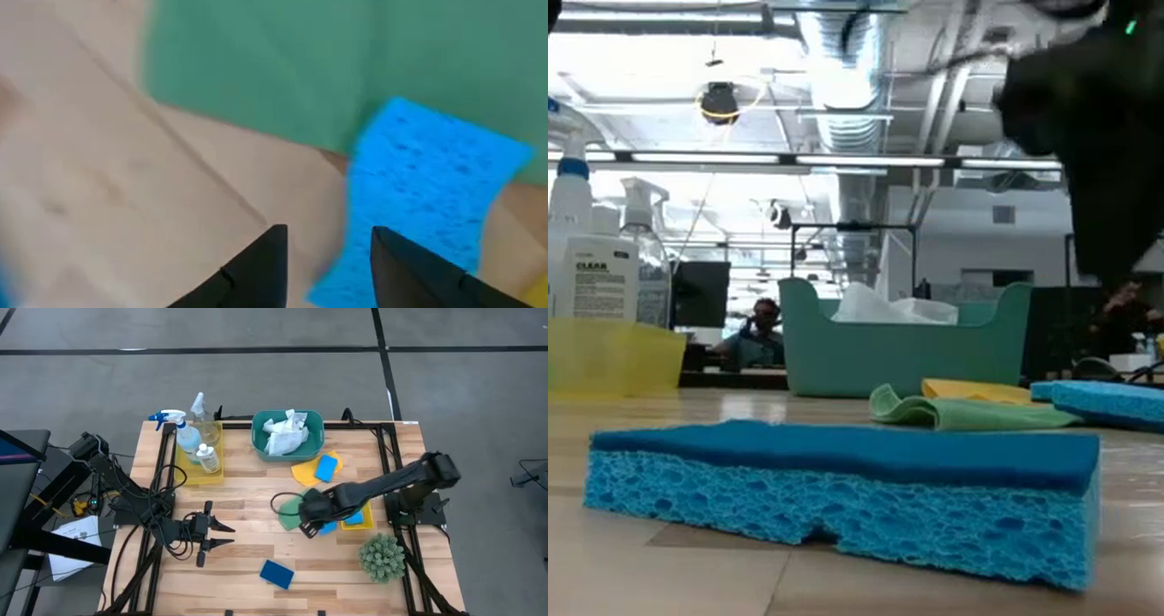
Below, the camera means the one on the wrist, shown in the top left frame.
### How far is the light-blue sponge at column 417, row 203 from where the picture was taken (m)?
0.161 metres.

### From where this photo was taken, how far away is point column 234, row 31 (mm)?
Its depth is about 181 millimetres.

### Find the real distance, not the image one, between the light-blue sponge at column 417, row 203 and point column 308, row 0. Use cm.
10.3 centimetres or so.

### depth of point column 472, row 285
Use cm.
I'd say 6.6 centimetres.

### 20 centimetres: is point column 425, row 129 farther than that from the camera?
No

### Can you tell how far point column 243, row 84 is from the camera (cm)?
18.3 centimetres from the camera.

